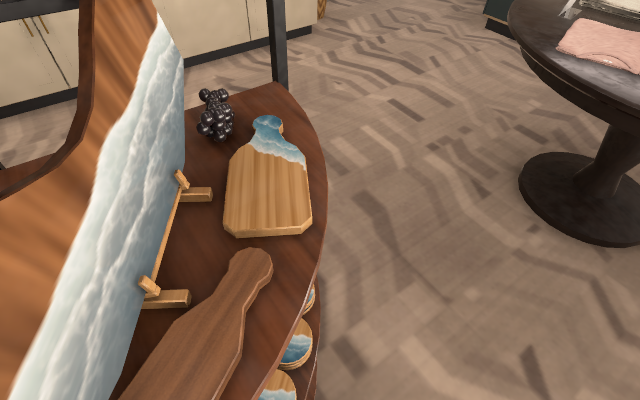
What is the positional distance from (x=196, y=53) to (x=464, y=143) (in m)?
1.836

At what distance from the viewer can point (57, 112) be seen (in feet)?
6.835

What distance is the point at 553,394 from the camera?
3.696ft

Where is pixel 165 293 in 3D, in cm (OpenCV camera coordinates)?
(-16.0, 9.7, 36.4)

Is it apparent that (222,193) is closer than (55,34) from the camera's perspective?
Yes

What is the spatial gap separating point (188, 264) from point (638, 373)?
5.014 feet

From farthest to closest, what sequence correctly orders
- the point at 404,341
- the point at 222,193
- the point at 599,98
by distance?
the point at 404,341, the point at 599,98, the point at 222,193

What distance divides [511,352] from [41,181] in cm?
139.7

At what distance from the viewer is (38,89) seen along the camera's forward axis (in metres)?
1.989

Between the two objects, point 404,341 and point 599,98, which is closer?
point 599,98

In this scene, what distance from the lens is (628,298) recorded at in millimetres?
1362

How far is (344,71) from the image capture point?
8.214ft

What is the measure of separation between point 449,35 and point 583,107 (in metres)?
2.222

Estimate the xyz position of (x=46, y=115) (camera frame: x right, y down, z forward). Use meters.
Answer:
(-1.604, -0.496, 2.061)

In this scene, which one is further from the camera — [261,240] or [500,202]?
[500,202]

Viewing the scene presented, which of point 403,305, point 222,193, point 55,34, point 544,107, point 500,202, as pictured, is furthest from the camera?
point 544,107

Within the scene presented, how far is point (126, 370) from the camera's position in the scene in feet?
1.076

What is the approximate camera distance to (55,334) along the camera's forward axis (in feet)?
0.809

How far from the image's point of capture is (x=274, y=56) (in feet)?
2.127

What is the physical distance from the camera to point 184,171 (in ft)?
1.671

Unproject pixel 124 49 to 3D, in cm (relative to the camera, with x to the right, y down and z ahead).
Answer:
(-21.6, -16.6, 38.8)

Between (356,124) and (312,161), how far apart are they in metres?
1.613

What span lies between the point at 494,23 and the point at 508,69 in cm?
69.7
